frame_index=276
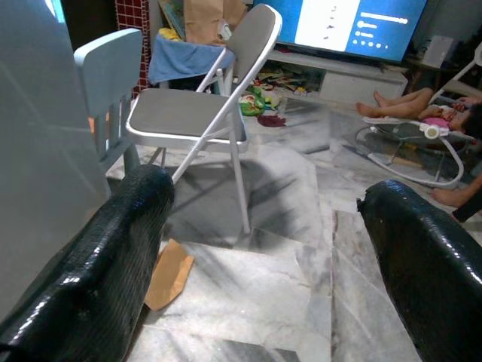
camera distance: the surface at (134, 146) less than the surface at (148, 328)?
no

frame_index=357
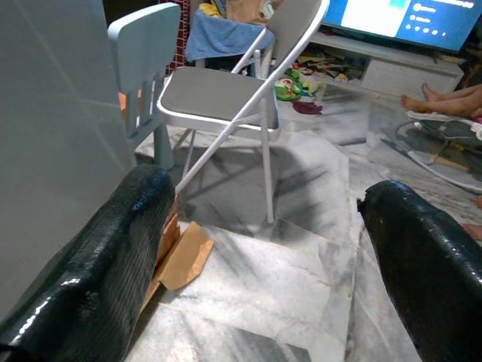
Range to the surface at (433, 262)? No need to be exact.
7 centimetres

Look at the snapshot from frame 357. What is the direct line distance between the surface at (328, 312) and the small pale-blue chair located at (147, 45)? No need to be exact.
91 centimetres

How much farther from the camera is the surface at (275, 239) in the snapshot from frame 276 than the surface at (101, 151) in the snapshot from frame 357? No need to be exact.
50 centimetres

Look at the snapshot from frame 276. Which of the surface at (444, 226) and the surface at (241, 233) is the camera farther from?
the surface at (241, 233)

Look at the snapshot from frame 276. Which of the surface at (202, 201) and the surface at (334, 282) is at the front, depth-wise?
the surface at (334, 282)

